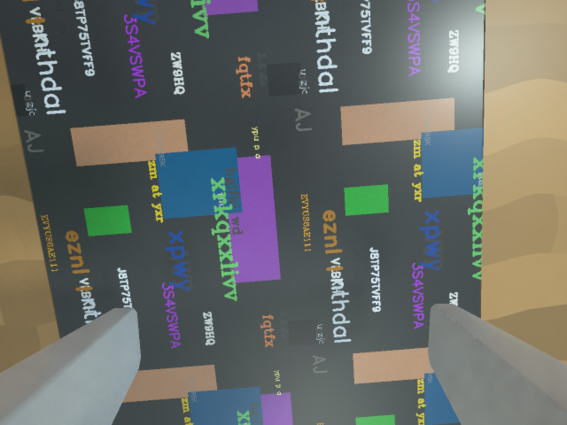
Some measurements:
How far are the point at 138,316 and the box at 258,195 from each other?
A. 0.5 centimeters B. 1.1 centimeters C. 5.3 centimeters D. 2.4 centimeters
C
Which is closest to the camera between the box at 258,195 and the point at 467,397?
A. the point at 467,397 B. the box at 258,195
A
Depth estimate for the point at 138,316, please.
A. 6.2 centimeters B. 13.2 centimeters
B
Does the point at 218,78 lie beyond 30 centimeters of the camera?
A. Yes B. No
B
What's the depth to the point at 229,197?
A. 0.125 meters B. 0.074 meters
A
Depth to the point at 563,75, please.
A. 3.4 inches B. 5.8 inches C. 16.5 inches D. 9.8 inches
B
